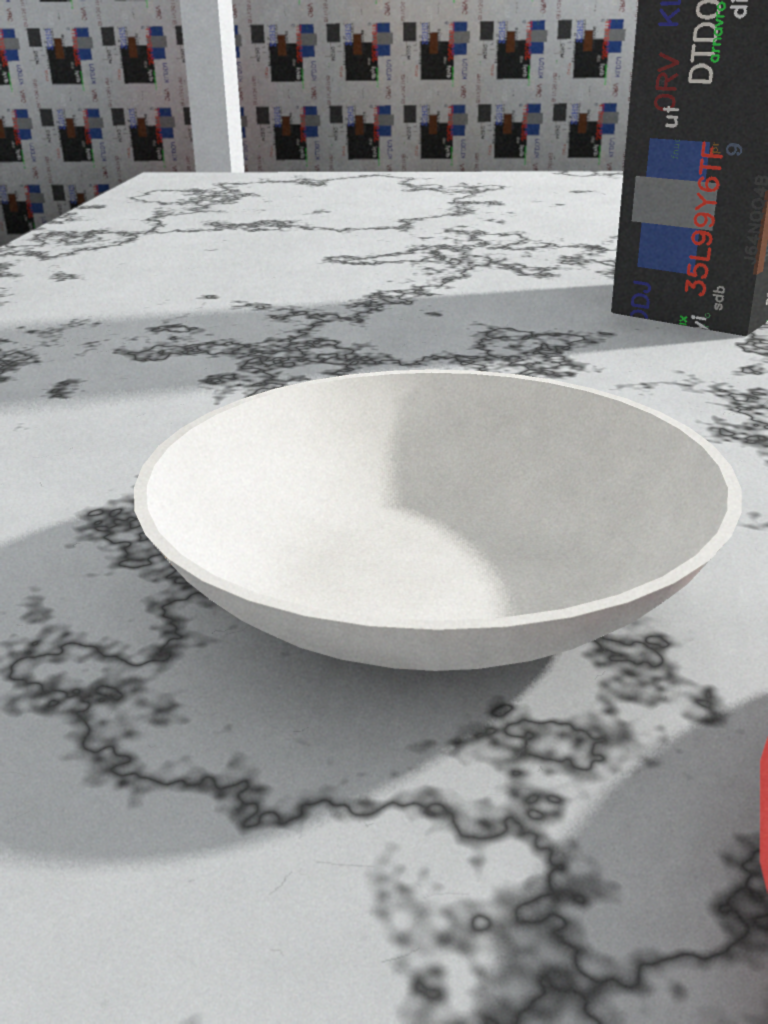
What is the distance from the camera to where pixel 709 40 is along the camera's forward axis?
0.41 metres

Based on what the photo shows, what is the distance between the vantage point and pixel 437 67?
8.721 ft

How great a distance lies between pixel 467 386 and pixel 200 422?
8.4 centimetres

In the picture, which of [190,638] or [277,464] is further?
[277,464]

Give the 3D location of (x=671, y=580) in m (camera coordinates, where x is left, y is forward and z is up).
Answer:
(-0.057, 0.200, -0.013)

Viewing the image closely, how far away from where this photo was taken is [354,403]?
0.31 metres

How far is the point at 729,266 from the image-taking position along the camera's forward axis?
0.44 m

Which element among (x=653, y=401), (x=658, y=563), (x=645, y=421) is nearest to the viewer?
(x=658, y=563)

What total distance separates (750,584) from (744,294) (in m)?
0.22

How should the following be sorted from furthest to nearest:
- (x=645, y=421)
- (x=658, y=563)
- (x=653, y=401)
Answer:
(x=653, y=401) > (x=645, y=421) > (x=658, y=563)

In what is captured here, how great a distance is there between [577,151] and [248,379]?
2561 millimetres

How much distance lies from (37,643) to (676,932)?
0.514ft

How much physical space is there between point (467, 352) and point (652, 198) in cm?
11.1

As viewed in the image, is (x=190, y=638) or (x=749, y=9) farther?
(x=749, y=9)

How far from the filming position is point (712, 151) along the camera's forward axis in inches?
16.92

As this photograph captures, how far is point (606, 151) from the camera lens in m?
2.73

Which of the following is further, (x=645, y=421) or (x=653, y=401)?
(x=653, y=401)

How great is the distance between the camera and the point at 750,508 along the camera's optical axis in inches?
11.86

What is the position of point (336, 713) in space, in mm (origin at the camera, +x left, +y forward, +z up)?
(10, 218, -43)

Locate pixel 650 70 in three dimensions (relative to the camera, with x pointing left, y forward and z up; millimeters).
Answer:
(-114, 433, 188)

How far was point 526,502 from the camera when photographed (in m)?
0.29

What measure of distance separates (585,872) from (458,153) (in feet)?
9.12

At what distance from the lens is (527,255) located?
0.60 m
